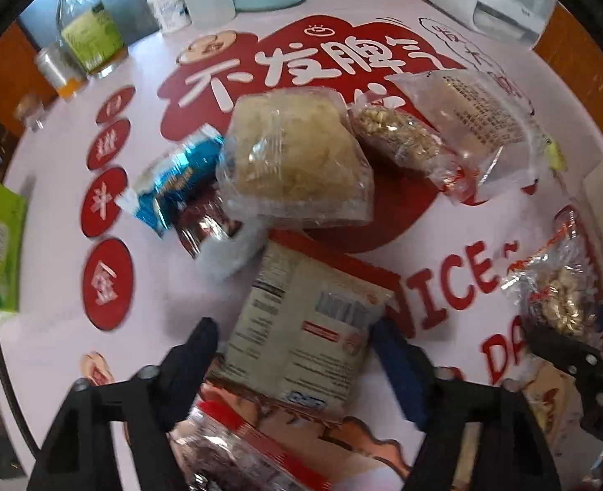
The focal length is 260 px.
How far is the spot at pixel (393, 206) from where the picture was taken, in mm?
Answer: Approximately 136 millimetres.
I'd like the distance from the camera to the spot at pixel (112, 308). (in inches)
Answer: Roughly 4.8 inches from the viewpoint.
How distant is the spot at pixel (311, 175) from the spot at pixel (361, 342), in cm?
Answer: Roughly 7.2 centimetres.
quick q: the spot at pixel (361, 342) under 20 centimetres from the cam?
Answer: yes
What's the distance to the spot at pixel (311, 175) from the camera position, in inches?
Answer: Its depth is about 3.7 inches.
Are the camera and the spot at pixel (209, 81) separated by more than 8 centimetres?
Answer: yes
